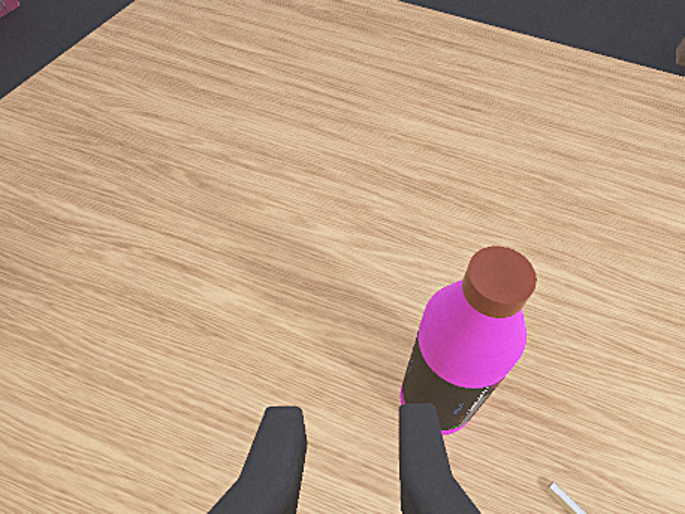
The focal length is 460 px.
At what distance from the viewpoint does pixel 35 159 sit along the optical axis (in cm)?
47.2

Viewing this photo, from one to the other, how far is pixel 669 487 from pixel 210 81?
572mm

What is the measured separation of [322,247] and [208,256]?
0.315ft

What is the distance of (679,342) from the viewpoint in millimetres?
354

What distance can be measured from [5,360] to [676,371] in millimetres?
506

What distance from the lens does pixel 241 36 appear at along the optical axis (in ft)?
1.954

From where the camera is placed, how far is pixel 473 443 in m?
0.313

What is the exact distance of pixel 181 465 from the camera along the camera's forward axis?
0.310 metres

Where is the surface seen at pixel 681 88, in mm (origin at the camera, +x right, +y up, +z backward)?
(424, 211, -550)

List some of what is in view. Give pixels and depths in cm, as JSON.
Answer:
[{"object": "bottle", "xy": [470, 336], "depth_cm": 21.0}]

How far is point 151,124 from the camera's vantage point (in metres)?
0.501

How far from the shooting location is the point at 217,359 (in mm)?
353

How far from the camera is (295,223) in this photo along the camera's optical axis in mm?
427

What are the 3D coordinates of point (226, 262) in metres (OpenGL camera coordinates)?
(-0.097, -0.005, -0.403)

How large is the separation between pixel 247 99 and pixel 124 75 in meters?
0.141
